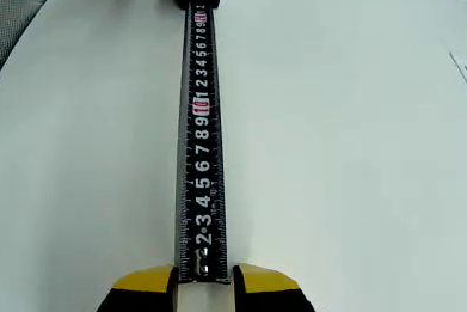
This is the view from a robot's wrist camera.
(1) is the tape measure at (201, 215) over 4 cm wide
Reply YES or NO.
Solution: NO.
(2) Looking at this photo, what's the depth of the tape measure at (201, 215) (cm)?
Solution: Looks like 12.4 cm.
